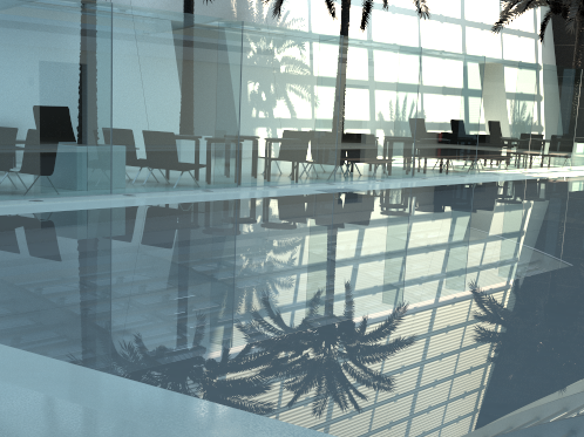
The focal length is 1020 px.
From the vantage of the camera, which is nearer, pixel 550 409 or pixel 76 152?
pixel 550 409

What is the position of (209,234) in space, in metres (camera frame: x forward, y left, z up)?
(11.27, 0.91, -0.19)

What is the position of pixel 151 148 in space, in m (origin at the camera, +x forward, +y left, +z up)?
(15.54, 2.10, 1.03)

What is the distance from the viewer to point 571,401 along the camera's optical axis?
521 centimetres

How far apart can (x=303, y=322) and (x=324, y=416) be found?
2125mm

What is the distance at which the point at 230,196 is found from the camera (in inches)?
629

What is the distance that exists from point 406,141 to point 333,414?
16944mm

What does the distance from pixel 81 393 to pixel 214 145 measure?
1196cm

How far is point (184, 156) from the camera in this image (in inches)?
635

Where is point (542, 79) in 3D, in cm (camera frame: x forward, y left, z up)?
(2632, -624, 342)

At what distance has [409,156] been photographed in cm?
2159

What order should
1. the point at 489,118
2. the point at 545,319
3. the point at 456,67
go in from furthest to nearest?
the point at 489,118, the point at 456,67, the point at 545,319

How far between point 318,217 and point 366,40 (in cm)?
712

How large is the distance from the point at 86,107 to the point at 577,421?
424 inches

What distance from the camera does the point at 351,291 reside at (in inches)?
321

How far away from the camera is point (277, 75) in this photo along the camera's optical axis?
17793mm

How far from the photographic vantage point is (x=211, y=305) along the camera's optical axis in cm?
731

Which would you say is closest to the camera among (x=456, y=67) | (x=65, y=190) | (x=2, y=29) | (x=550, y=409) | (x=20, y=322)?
(x=550, y=409)

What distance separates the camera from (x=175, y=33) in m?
15.7

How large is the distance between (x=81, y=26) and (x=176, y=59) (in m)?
1.90

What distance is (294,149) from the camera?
18399 mm

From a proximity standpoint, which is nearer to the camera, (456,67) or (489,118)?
(456,67)

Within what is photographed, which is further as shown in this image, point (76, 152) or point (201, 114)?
point (201, 114)
